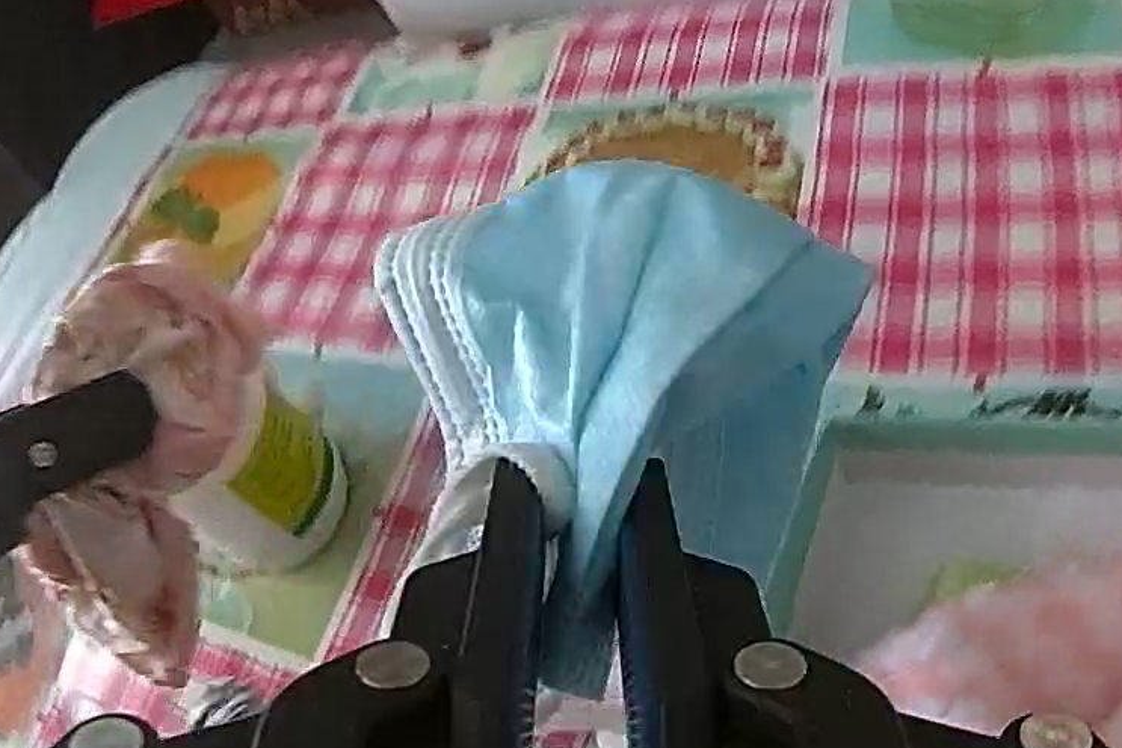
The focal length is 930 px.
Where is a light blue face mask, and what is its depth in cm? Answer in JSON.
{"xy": [595, 324], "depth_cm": 11.8}
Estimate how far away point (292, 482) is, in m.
0.273
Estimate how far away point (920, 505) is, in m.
0.218
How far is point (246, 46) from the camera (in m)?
0.761
